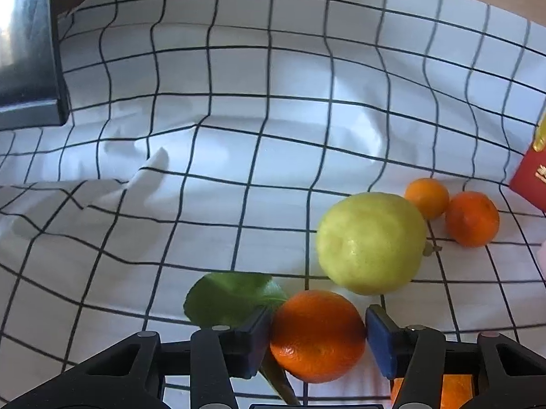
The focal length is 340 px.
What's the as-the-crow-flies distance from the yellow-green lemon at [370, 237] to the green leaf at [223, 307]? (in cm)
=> 8cm
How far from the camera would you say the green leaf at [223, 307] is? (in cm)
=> 17cm
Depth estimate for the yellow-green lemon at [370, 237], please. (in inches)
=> 7in
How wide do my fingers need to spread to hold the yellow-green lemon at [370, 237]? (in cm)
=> 6cm
